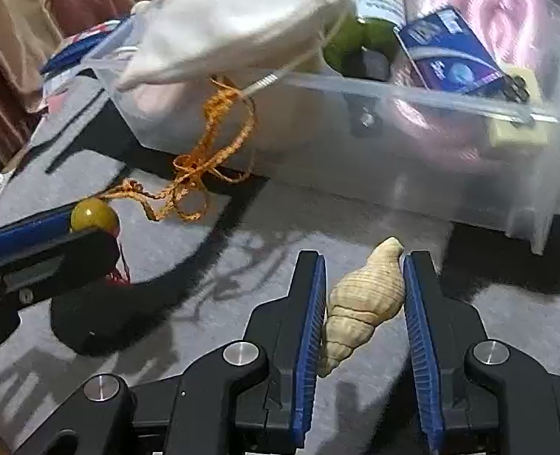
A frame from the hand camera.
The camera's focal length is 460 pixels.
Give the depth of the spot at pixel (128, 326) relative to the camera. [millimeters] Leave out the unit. 211
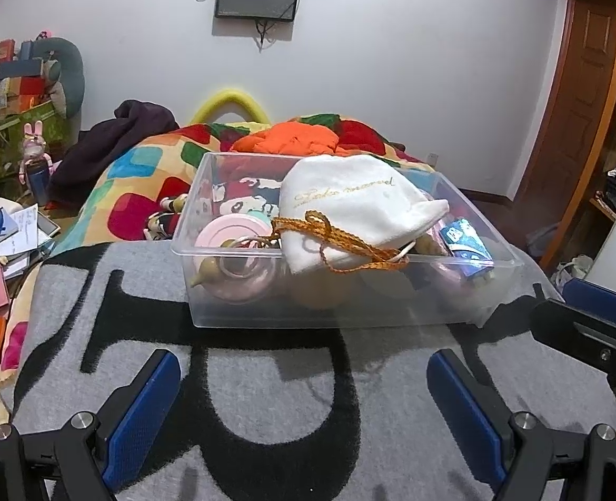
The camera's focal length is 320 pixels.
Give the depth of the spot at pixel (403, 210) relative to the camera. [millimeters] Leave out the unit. 200
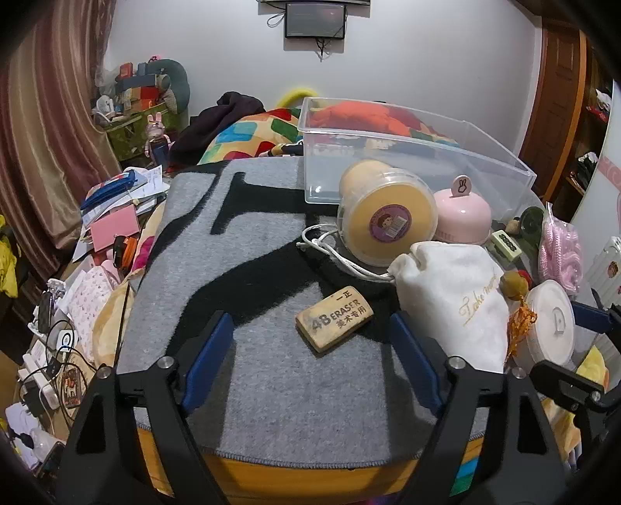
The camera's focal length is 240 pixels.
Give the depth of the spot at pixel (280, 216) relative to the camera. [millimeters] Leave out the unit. 202
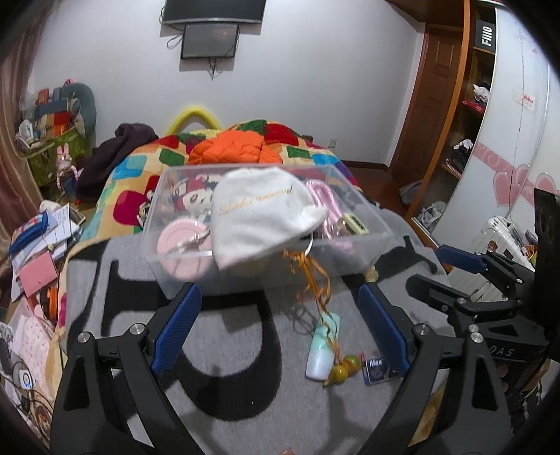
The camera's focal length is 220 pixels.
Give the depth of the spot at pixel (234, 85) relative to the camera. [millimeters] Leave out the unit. 1393
